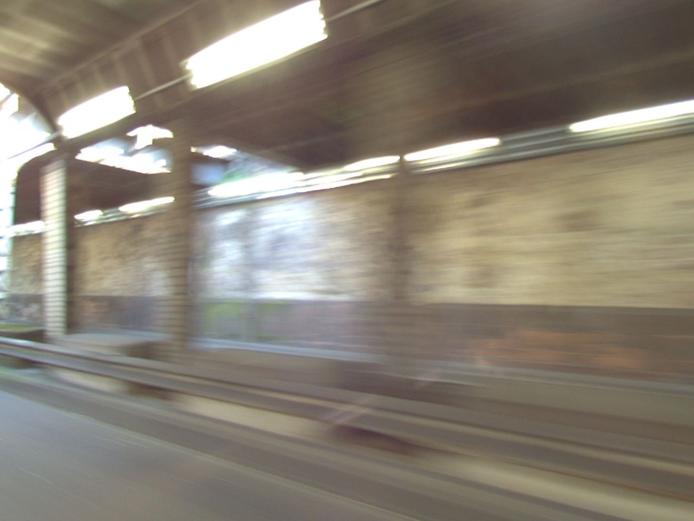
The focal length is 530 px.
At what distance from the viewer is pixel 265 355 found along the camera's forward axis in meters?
11.1

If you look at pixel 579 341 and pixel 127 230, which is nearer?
pixel 579 341

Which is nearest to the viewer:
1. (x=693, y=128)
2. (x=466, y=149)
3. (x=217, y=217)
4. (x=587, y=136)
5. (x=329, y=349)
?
(x=693, y=128)

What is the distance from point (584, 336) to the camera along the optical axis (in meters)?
9.68

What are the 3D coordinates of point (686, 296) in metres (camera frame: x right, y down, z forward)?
(5.29, 0.56, 8.94)

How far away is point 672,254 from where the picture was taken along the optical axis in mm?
9150

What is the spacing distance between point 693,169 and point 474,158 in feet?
11.7

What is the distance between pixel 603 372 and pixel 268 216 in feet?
28.7

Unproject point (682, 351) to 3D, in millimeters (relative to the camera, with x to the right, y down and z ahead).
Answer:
(5215, 1391, 8900)

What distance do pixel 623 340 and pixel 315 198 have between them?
23.9ft

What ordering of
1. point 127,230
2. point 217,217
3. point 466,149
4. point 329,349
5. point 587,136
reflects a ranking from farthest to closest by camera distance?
point 127,230
point 217,217
point 329,349
point 466,149
point 587,136

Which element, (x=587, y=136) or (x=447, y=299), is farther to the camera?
(x=447, y=299)

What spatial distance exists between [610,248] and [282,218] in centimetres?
768

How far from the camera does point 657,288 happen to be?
9231mm

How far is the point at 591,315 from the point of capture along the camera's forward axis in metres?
9.62

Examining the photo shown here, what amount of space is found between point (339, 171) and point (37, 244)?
17.0 m

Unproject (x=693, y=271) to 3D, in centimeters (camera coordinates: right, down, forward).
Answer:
(540, 18, 898)

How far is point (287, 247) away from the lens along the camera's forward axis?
13.9 metres

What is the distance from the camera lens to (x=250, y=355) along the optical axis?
11.1 meters

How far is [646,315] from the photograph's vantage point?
30.1ft

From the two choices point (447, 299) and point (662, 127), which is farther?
point (447, 299)

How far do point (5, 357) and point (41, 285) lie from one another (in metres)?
15.3

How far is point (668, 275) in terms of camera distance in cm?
915
